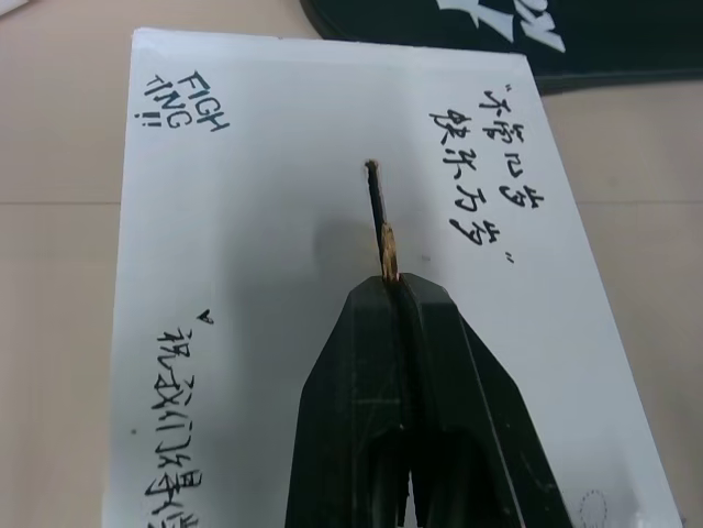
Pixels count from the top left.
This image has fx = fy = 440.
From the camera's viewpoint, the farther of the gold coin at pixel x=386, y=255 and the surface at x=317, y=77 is the surface at x=317, y=77.
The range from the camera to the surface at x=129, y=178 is 11.6 cm.
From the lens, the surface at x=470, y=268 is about 11.8 cm away.
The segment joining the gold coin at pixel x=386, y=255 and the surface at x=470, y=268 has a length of 2.7 cm.
